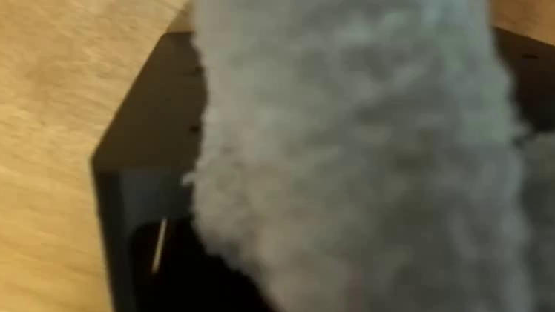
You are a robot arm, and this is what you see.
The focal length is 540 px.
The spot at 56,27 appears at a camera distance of 0.212 m.
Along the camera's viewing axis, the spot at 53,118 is 0.225 m out.
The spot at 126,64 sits 0.220 m from the camera.
